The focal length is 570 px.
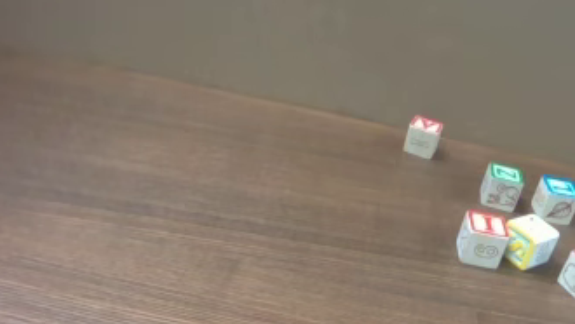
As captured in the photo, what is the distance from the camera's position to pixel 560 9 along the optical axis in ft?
1.766

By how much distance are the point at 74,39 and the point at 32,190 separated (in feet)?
0.911

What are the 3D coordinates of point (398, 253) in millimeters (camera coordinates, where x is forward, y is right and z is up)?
(419, 84, -69)

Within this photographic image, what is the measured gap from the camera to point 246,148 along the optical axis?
53.4 cm

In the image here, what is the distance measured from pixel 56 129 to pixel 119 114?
2.48 inches

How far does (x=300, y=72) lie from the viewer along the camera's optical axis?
2.047ft

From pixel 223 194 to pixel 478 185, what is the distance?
0.243m

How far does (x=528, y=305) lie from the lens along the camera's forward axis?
382 millimetres

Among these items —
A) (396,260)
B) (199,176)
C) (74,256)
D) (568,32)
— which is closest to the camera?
(74,256)

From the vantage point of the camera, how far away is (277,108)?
0.625 metres

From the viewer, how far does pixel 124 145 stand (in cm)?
51.0

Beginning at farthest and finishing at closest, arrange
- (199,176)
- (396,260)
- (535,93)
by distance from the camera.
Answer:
(535,93) → (199,176) → (396,260)

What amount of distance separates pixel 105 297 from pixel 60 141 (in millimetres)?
202

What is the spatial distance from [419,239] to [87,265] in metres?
0.239

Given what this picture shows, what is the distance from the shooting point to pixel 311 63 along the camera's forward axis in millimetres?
616

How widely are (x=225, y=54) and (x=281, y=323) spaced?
14.40 inches

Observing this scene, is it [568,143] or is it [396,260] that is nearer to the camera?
[396,260]

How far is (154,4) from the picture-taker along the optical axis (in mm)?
623

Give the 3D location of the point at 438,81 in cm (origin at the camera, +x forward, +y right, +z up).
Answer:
(59.7, 16.2, 8.7)

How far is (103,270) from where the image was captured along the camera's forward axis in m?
0.366

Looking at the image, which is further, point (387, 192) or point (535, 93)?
point (535, 93)

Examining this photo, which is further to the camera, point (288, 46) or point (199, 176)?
point (288, 46)

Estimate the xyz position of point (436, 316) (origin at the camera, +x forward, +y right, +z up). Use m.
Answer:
(0.363, 0.099, -0.102)
